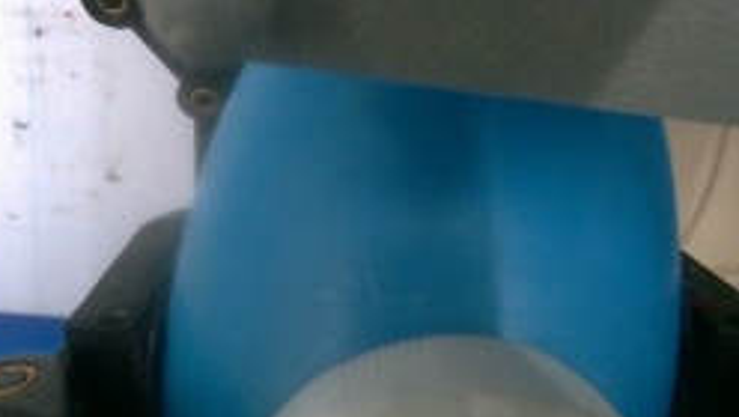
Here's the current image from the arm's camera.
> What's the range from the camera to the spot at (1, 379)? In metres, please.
0.070 m
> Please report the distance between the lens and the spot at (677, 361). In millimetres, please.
84 mm
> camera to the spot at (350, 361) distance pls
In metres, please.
0.069 m
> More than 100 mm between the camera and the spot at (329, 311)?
no
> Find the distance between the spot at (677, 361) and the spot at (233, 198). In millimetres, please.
60 mm
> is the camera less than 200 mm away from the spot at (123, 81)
no
